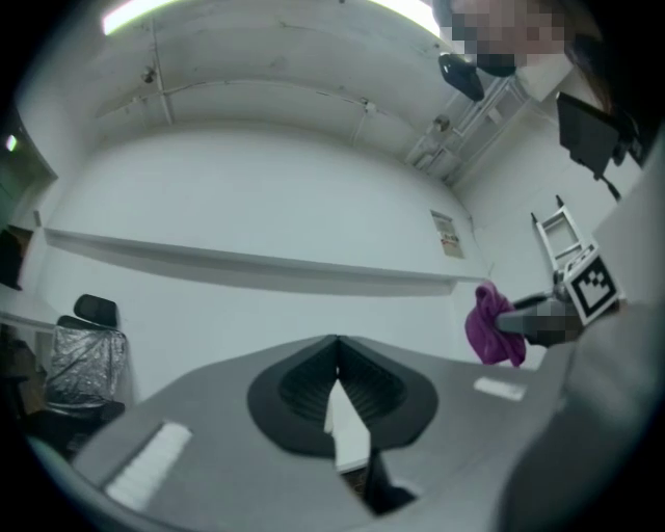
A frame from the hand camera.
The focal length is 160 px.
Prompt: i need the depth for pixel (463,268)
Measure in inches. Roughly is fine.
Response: About 41 inches

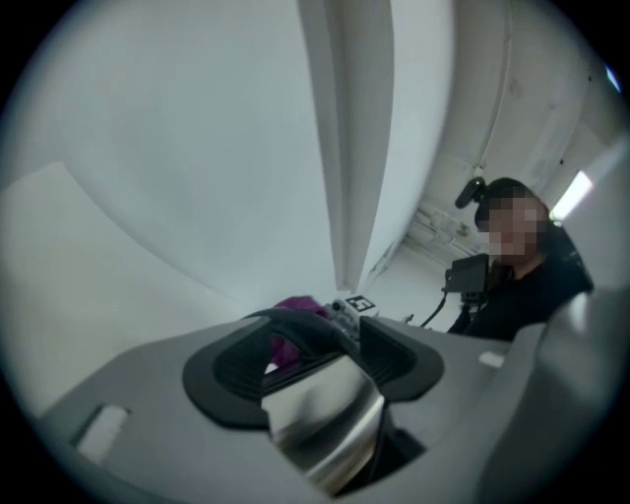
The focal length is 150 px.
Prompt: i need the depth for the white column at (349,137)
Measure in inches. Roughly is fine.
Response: About 15 inches

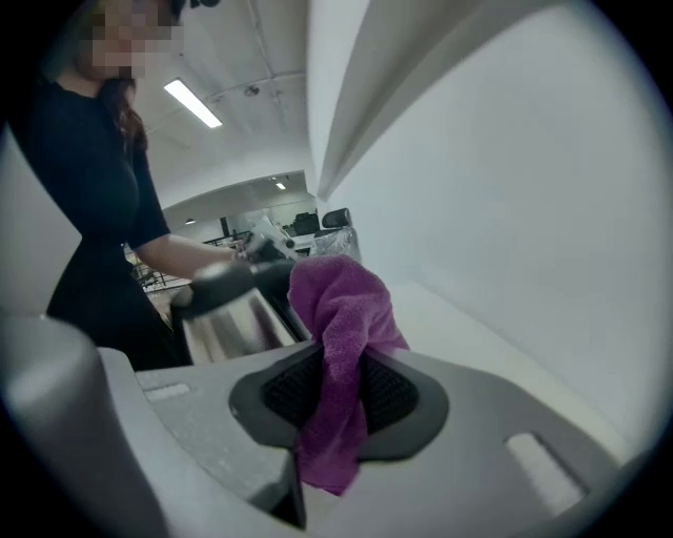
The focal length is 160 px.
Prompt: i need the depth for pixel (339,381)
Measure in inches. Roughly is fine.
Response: About 3 inches

